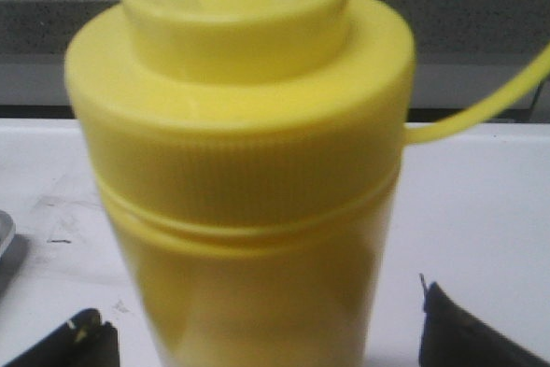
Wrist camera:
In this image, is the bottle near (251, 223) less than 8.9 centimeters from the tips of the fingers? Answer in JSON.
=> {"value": true}
